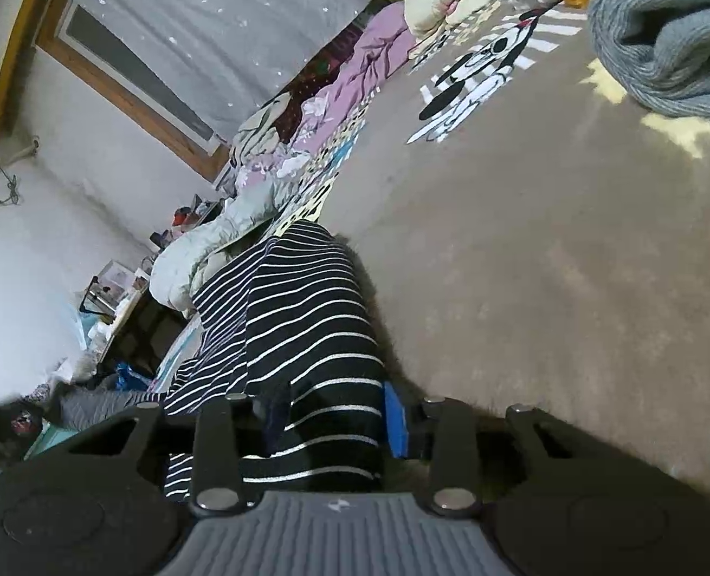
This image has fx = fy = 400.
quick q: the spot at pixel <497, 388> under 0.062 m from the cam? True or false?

False

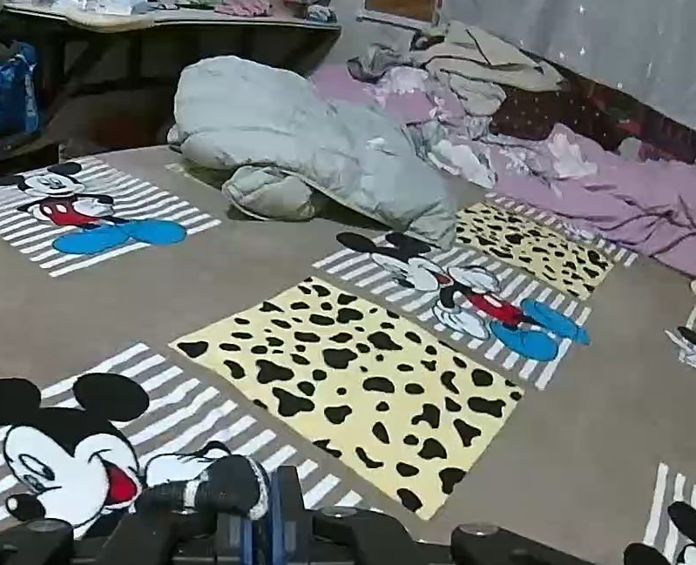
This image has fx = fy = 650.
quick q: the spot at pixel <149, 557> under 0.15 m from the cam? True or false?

True

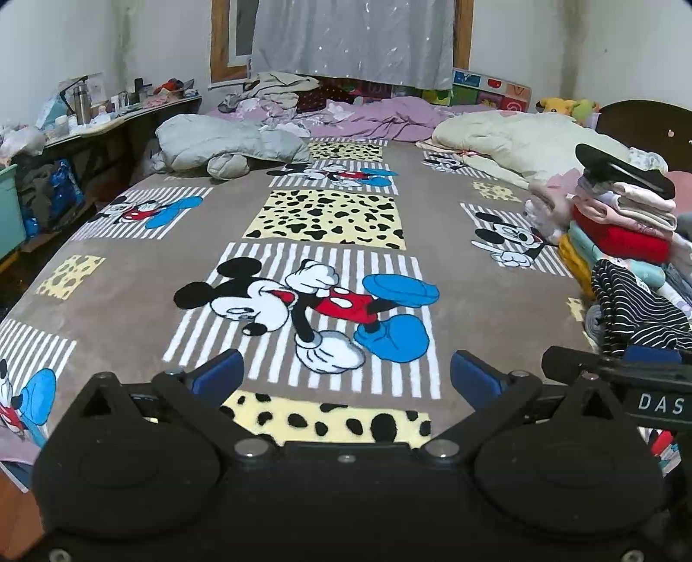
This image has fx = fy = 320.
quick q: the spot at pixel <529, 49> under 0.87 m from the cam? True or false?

False

